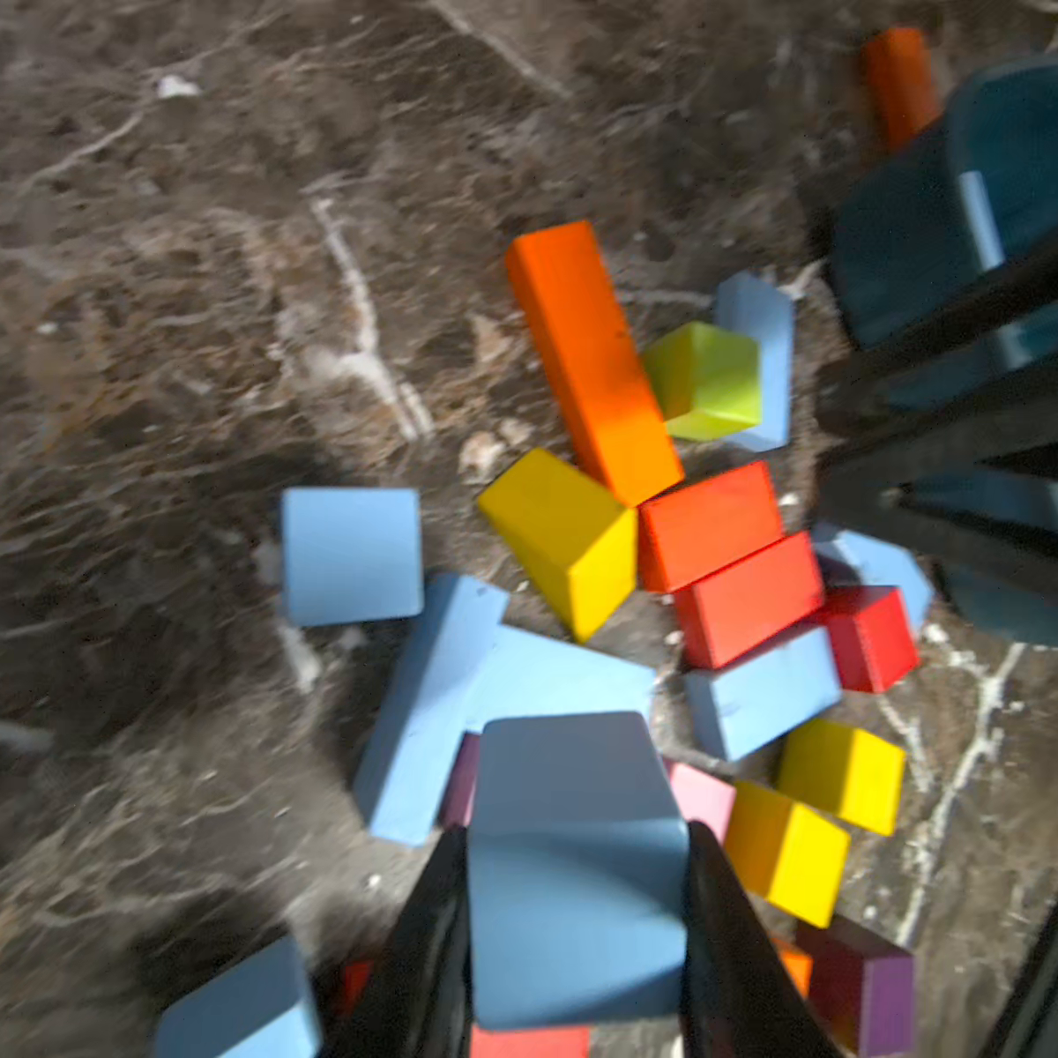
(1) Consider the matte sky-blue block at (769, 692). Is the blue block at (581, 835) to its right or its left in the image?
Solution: Left
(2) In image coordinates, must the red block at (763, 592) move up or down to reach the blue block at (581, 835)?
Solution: Down
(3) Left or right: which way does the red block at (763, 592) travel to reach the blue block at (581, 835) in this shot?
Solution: Left
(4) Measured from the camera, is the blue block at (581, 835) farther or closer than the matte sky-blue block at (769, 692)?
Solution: Closer
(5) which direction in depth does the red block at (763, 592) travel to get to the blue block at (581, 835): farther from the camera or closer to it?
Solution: Closer
